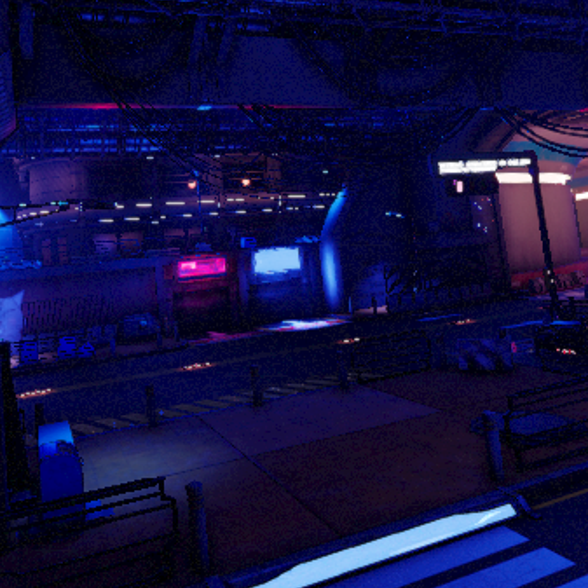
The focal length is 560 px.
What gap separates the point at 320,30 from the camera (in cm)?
1608

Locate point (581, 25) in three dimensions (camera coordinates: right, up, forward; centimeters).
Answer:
(810, 764, 1544)

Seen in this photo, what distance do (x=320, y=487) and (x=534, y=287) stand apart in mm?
32551

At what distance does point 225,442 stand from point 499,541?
20.4 ft

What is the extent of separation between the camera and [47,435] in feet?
39.2

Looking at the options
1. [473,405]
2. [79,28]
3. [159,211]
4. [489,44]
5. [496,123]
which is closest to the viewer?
[79,28]

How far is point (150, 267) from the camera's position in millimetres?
33909

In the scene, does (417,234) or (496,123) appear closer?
(496,123)

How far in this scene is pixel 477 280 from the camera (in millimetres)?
37888

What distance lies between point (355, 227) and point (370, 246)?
1.73 m

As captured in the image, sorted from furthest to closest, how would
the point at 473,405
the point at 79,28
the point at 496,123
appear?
the point at 496,123
the point at 473,405
the point at 79,28

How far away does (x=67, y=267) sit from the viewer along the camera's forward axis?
31.5 metres

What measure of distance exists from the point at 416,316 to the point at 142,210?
1965 centimetres

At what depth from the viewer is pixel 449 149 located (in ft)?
119

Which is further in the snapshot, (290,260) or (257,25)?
(290,260)

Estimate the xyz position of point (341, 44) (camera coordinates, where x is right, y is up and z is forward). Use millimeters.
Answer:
(1440, 7685, 16274)

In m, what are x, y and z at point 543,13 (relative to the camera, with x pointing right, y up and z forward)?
(6.96, 7.90, 15.15)

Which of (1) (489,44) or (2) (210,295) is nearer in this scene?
(1) (489,44)

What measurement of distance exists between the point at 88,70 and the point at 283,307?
27153mm

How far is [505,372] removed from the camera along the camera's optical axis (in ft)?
57.1

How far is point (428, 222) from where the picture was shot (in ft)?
125

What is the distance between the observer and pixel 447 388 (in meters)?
16.2

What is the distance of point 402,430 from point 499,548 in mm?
4585
